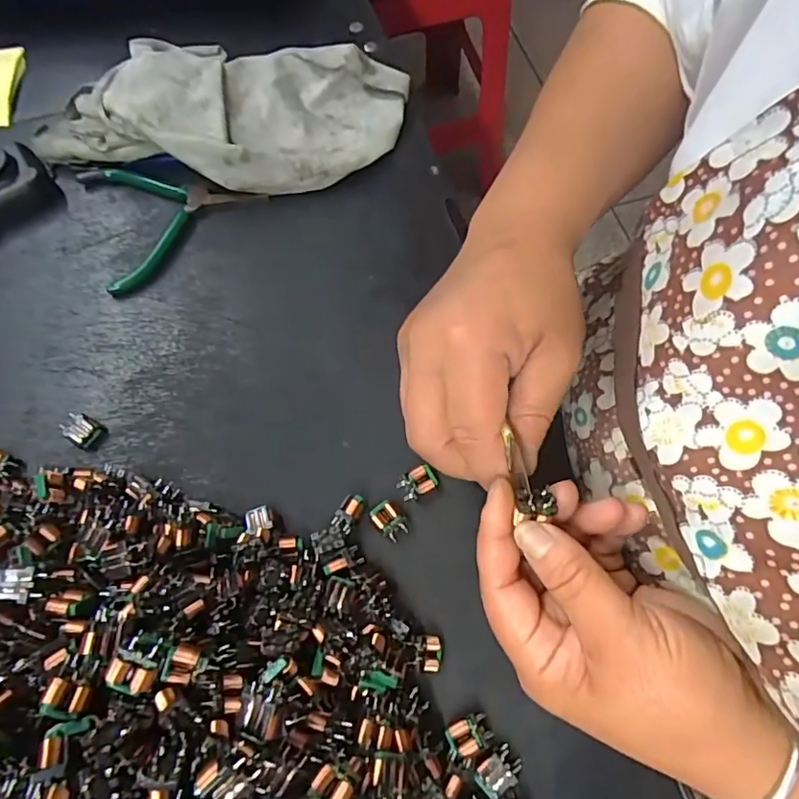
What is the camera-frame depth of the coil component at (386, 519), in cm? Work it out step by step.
Edge pixels: (380, 502), (407, 534)
True size across the line of sight ~ 2.2 cm
Size in pixels = sqrt((407 - 380)**2 + (534 - 502)**2) = 42 px
Focal length ~ 550 px
Distance = focal length * true size / size in pixels = 550 * 2.2 / 42 = 28.8 cm
